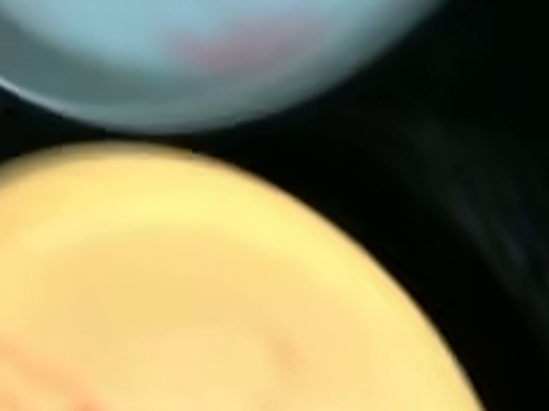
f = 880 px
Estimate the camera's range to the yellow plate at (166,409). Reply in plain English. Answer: The yellow plate at (166,409) appears at a camera distance of 20.9 centimeters.
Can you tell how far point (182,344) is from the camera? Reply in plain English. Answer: The camera sees point (182,344) at a depth of 20.8 centimeters.
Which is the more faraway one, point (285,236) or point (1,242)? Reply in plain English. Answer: Of the pair point (285,236) and point (1,242), the one farther out is point (1,242).
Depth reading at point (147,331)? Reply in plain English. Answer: The camera is separated from point (147,331) by 21.3 centimeters.
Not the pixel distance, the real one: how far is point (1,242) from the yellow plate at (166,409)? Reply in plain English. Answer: The yellow plate at (166,409) lies at a distance from point (1,242) of about 6.5 centimeters.
